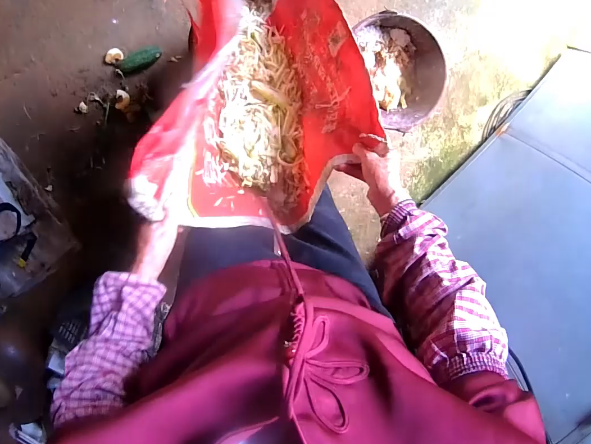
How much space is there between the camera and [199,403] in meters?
0.179

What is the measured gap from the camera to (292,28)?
742 mm

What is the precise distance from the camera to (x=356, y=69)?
1.802 ft

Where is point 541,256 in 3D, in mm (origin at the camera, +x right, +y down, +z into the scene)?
(624, 81, 712)

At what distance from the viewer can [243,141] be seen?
690 mm

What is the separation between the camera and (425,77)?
0.917 meters

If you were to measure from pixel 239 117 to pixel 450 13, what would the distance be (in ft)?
2.728

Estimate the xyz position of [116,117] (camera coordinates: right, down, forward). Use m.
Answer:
(-0.571, -0.345, 0.981)

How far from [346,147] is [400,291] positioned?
242 millimetres

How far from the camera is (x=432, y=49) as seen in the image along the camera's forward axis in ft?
2.690

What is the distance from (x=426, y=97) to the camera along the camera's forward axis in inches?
35.92

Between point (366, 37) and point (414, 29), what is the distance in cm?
14.5

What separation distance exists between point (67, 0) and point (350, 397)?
1210 millimetres

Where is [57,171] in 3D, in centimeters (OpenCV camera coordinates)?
(-84.7, -19.0, 102.5)

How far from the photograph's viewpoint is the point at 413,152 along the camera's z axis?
117.4cm

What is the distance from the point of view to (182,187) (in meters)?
0.525
